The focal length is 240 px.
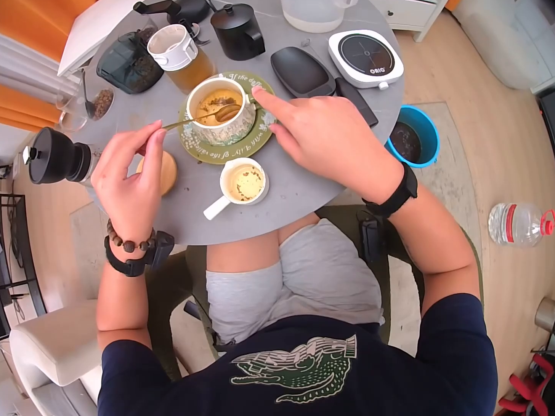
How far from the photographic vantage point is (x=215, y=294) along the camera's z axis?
1.476 feet

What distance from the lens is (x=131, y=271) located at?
0.264m

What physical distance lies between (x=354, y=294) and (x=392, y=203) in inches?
11.57

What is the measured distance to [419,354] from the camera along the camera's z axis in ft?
0.753

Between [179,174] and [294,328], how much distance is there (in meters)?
0.343

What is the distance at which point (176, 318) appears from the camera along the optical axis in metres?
1.026

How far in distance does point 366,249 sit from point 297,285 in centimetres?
22.2

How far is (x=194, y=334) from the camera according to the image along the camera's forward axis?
103.2 cm

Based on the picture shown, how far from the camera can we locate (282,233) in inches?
20.10

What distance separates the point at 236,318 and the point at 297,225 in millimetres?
244

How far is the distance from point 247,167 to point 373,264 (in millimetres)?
426

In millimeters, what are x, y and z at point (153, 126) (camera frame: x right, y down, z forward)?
(-132, -91, 218)

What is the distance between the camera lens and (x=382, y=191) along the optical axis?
24.1 cm

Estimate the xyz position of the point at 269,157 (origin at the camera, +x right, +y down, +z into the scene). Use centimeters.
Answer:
(-1.2, -7.7, 35.3)

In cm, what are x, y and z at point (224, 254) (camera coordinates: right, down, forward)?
(-10.1, 8.9, 43.3)

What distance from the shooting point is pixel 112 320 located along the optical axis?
0.912 feet

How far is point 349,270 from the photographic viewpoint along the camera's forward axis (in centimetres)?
50.6

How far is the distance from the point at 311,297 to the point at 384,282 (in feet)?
0.839
